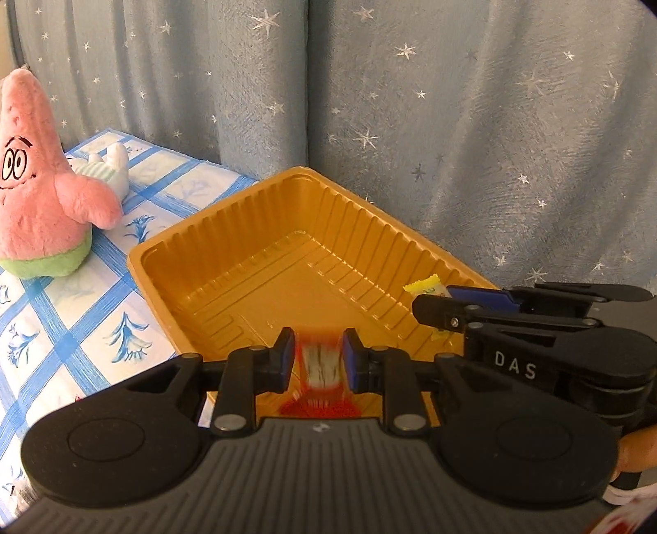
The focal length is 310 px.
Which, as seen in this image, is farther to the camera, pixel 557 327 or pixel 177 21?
pixel 177 21

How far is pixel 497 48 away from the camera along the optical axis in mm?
203

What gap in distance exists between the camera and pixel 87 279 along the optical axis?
0.914 ft

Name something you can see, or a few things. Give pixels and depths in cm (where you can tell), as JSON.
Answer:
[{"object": "checked blue cloth", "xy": [81, 320], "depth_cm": 24.5}, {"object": "white plush", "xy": [113, 166], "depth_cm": 34.4}, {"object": "pink starfish plush", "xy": [39, 185]}, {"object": "orange tray", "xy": [230, 230], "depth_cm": 28.8}, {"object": "red snack packet", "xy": [322, 366]}]

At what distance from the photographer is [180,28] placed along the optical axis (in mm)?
381

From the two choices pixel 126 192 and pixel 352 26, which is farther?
pixel 126 192

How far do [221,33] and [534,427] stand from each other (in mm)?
407

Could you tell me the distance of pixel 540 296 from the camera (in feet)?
0.471

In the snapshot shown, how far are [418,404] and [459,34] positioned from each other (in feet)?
1.095

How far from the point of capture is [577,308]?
0.122 metres

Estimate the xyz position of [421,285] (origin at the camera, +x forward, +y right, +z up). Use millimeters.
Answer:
(191, 66, -17)

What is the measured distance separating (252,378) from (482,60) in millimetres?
321

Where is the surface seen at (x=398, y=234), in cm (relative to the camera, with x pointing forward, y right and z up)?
(26.9, 7.1, 2.3)

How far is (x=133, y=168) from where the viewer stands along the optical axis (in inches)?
17.14

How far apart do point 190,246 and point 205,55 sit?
400 millimetres

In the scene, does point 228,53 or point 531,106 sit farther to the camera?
point 228,53

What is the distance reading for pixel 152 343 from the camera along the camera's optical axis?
0.796 feet

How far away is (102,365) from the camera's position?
8.59 inches
